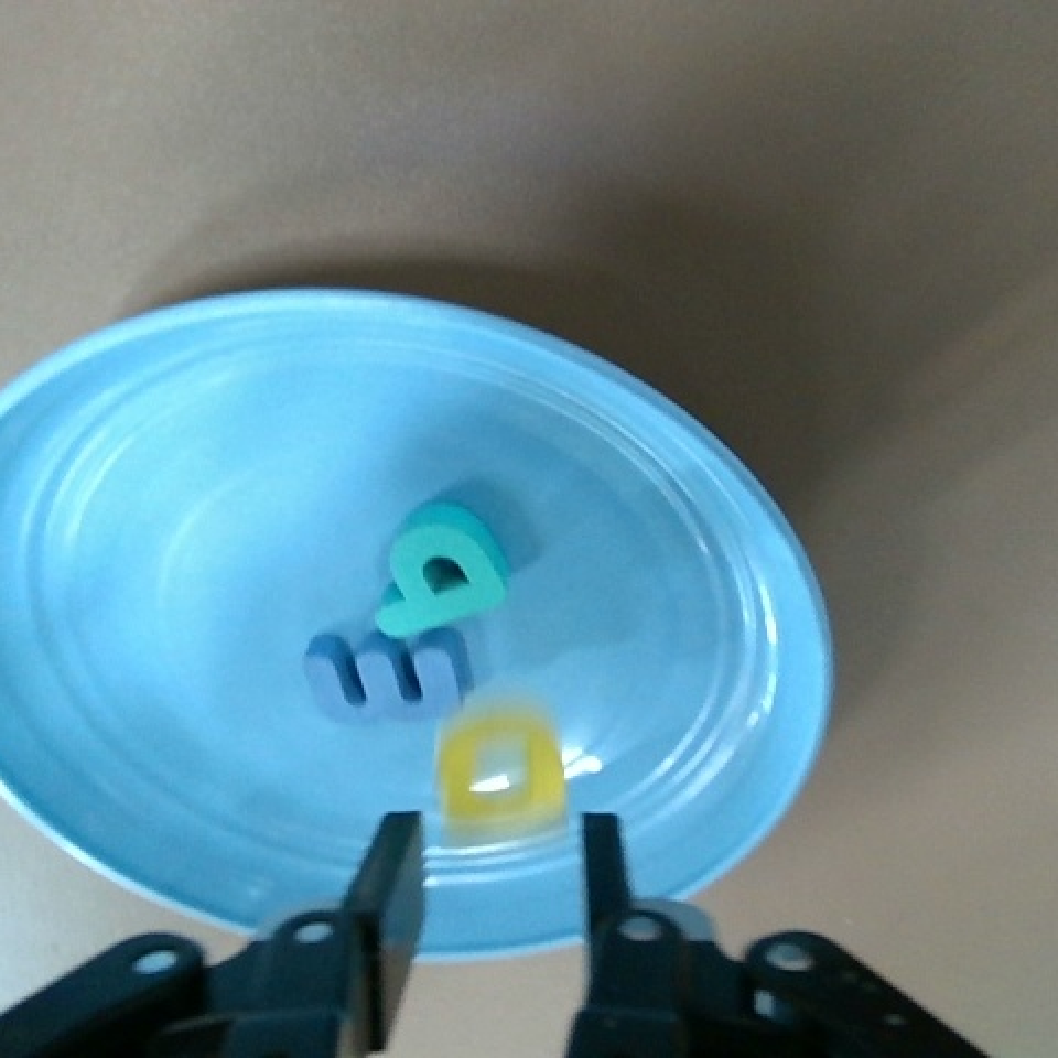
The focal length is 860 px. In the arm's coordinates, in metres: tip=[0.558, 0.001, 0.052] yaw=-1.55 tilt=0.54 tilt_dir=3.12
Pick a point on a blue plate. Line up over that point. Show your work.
Blue plate: pixel (106, 530)
Spot straight below the gripper: (504, 801)
Error right in the image ≈ -0.086 m
Error up in the image ≈ 0.043 m
Image right, in the arm's axes = (cos(yaw), sin(yaw)) = (cos(-1.55), sin(-1.55)) = (0.021, -1.000)
Image up, in the arm's axes = (-sin(yaw), cos(yaw)) = (1.000, 0.021)
Move = error right × image right + error up × image up = -0.086 × (0.021, -1.000) + 0.043 × (1.000, 0.021) = (0.041, 0.087) m
Goal = tip + move = (0.558, 0.001) + (0.041, 0.087) = (0.599, 0.088) m
Distance to move = √(0.041² + 0.087²) = 0.096 m
Lined up before moving (within 0.02 m)? 0.096 ≥ 0.02, so no
